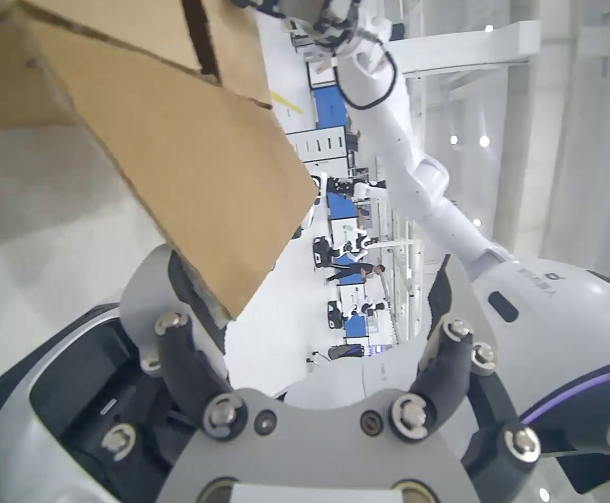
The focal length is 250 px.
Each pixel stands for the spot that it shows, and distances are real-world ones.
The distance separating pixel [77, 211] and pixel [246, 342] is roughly 179cm.
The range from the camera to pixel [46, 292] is 21cm.
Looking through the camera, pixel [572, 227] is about 463cm away.
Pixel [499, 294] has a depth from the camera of 38cm.
